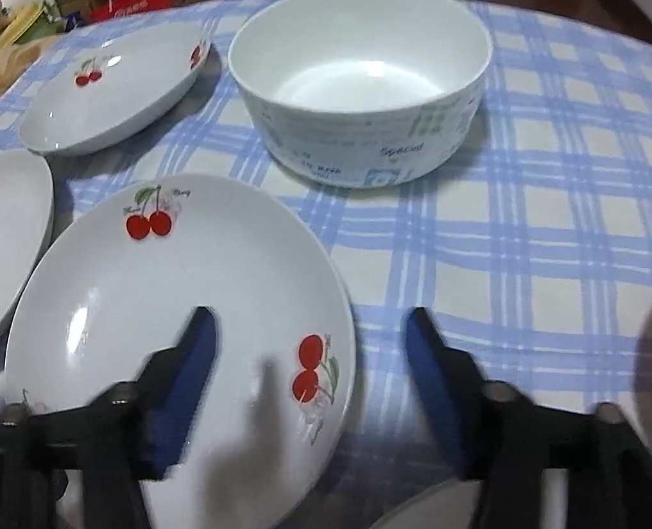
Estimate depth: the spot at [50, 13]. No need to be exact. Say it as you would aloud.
Six hundred seventy-two millimetres.

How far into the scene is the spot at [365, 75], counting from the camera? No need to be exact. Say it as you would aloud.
Two hundred sixty-four millimetres.

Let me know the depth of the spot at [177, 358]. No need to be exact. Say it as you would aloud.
Ninety-two millimetres.

